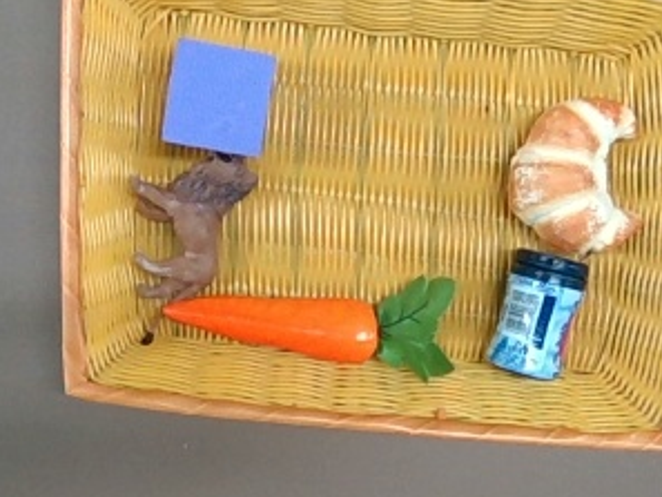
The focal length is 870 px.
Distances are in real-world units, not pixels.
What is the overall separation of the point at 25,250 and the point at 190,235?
12.2 cm

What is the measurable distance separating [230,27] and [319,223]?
14.0cm

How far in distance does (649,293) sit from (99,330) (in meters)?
0.354

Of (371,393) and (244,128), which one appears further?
(371,393)

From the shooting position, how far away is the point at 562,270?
549 millimetres

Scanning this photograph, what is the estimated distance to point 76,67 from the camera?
510 mm

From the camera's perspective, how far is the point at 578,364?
1.937 ft

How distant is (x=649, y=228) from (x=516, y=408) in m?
0.146

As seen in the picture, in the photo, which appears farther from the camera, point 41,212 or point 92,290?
point 41,212

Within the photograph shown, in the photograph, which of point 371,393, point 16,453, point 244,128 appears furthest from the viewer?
point 16,453

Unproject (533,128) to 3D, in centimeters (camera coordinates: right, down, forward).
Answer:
(12.9, -7.6, 55.8)

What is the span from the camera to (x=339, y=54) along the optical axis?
0.575m

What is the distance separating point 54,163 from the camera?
58.1 cm

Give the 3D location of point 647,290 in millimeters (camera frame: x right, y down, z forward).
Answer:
(206, 28, 566)

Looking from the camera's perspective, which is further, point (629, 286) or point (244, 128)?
point (629, 286)

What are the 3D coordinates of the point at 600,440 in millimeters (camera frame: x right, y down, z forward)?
(169, 121, 538)

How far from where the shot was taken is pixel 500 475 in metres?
0.596

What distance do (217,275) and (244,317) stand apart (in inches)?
1.50

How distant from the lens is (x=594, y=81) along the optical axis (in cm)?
57.5

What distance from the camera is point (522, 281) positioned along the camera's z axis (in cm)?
55.2

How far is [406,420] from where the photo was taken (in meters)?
0.537

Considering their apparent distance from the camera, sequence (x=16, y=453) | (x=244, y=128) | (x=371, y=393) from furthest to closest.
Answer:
1. (x=16, y=453)
2. (x=371, y=393)
3. (x=244, y=128)

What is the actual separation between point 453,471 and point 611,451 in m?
0.111
